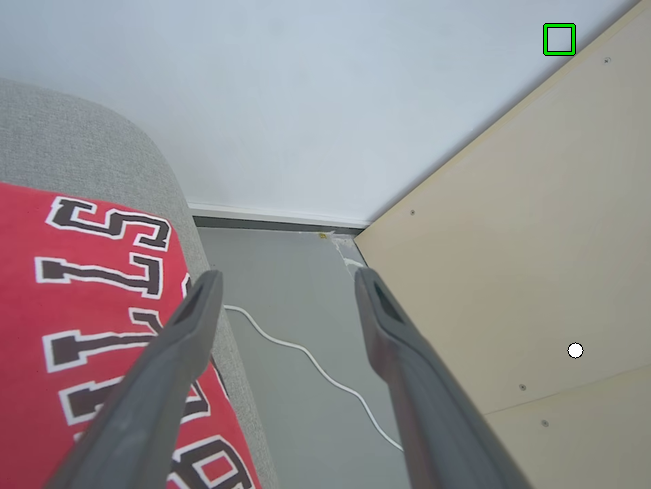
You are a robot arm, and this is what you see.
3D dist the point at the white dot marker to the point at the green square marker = 51.7 centimetres
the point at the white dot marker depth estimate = 57.0 centimetres
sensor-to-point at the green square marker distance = 58.7 centimetres
